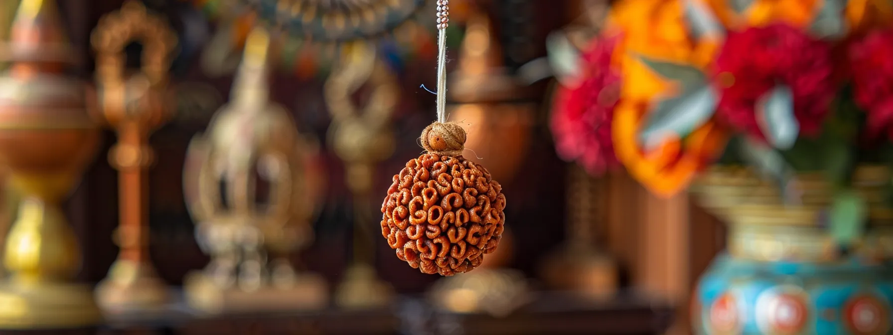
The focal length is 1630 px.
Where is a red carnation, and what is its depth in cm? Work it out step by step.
Pixel: (588, 111)
Endpoints: (581, 164), (599, 39)
Apparent size = sqrt((599 - 581)**2 + (164 - 39)**2) = 126 px
Actual size ~ 7.5 cm
Depth = focal length * actual size / apparent size = 1630 * 7.5 / 126 = 97.0 cm
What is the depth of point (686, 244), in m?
1.376
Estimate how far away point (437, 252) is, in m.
0.714
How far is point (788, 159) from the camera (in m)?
0.922
